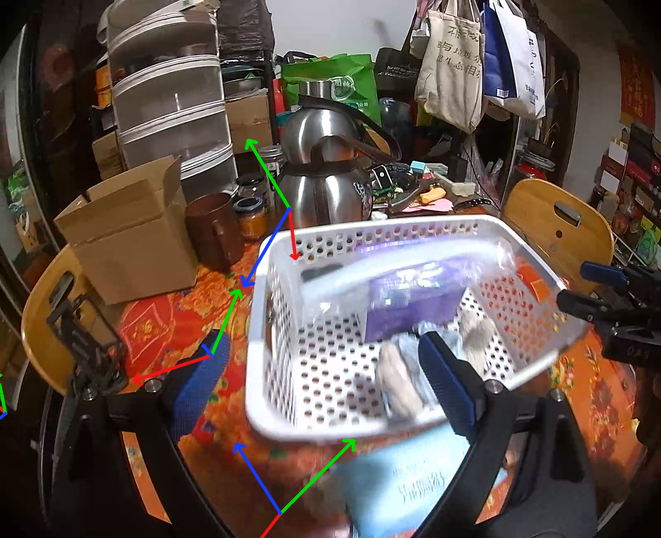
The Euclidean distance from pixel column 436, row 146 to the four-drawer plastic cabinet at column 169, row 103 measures 35.2 inches.
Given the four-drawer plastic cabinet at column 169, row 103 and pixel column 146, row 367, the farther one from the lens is the four-drawer plastic cabinet at column 169, row 103.
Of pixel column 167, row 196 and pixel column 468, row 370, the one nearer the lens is pixel column 468, row 370.
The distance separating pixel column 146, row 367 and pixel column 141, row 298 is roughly 5.8 inches.
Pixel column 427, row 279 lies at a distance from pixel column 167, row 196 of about 13.6 inches.
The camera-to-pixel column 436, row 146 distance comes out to 33.3 inches.
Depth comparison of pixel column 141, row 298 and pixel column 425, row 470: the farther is pixel column 141, row 298.
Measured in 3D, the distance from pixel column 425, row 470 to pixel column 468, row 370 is 6.2 inches.
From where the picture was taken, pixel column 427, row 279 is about 9.1 inches away.
